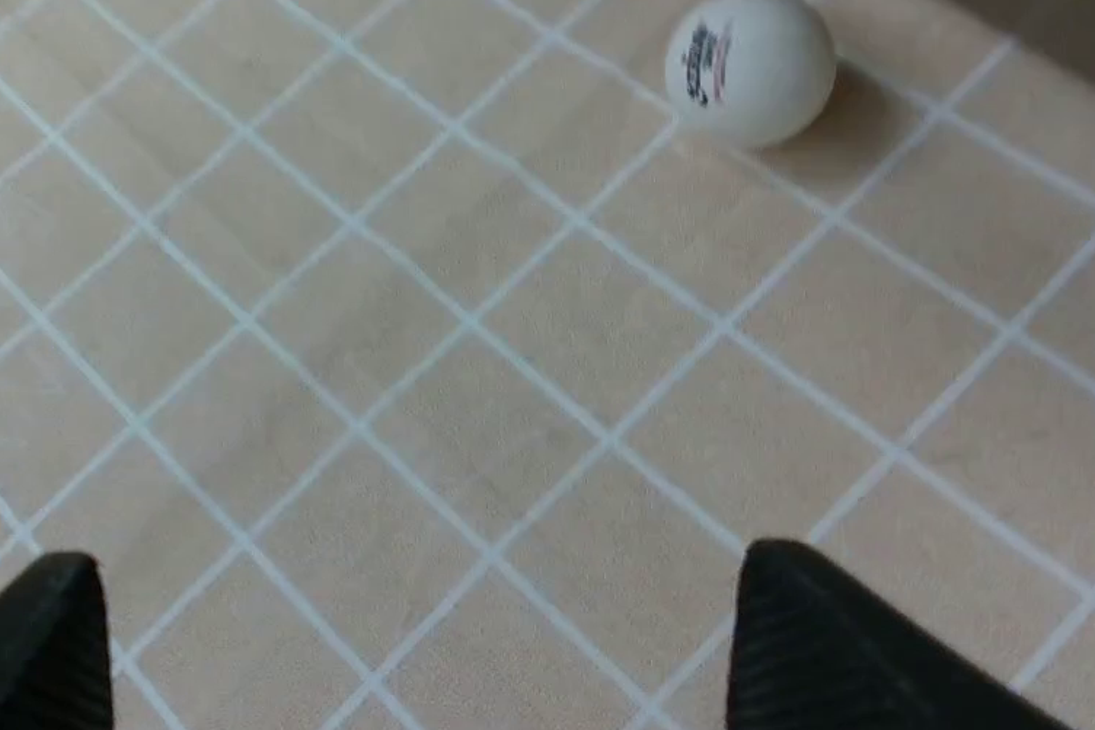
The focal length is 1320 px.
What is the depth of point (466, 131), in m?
0.36
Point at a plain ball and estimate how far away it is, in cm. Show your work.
Location: (749, 73)
Endpoints: (668, 86), (835, 53)
Apparent size = sqrt((835 - 668)^2 + (86 - 53)^2) = 170 px
Real size ≈ 3.9 cm
Distance = focal length * real size / apparent size = 1320 * 3.9 / 170 = 30.3 cm
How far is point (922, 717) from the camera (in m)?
0.08
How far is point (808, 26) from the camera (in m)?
0.31
